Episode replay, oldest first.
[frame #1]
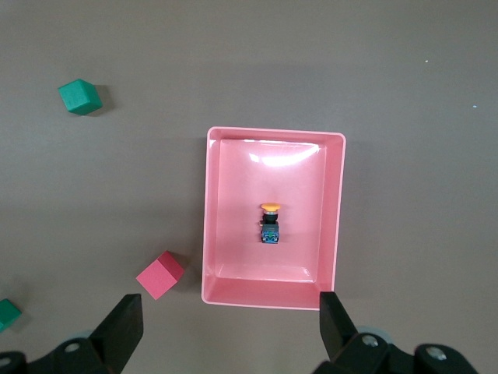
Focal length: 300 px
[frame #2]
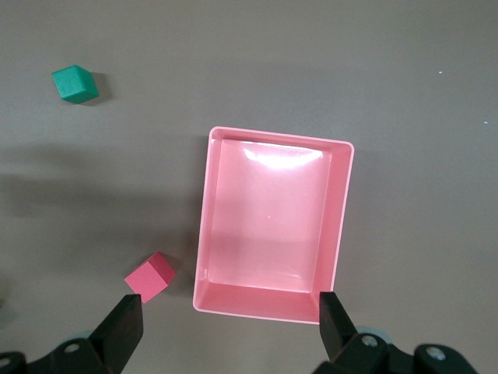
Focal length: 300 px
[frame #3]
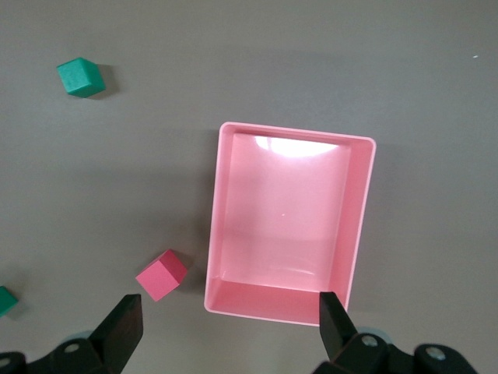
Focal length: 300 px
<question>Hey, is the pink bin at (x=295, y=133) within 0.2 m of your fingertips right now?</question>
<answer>no</answer>
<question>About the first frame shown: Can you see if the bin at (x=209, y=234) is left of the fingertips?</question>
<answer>yes</answer>
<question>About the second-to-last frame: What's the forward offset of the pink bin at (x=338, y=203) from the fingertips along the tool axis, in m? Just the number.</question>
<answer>0.360</answer>
